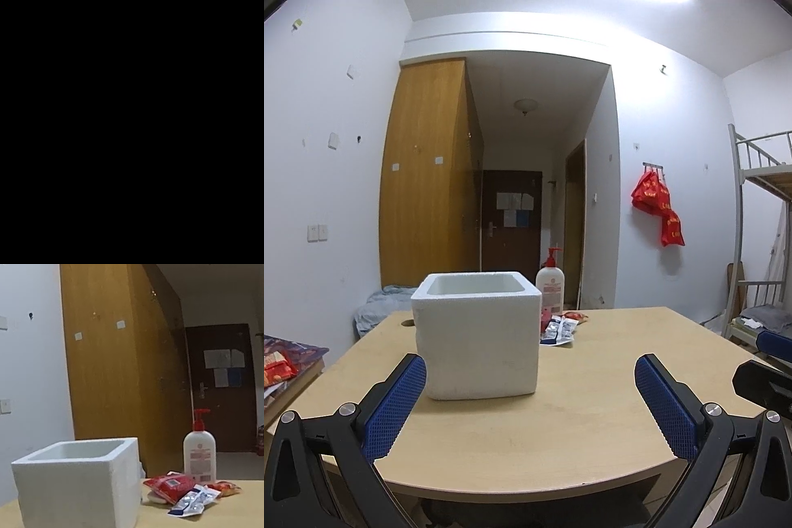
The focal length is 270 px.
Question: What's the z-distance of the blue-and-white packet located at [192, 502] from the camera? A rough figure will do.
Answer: Somewhere near 51 centimetres.

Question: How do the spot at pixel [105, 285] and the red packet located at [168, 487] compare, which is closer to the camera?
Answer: The red packet located at [168, 487], I think.

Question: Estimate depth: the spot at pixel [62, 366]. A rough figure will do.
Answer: Around 208 centimetres.

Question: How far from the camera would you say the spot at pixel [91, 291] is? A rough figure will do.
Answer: About 205 centimetres from the camera.

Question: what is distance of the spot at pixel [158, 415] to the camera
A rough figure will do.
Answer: Maybe 235 centimetres.

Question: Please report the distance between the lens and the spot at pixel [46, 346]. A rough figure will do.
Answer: Somewhere near 190 centimetres.

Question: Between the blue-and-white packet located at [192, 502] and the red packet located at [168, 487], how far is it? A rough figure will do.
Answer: Roughly 6 centimetres.

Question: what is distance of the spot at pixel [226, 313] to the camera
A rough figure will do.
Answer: It's about 408 centimetres away.

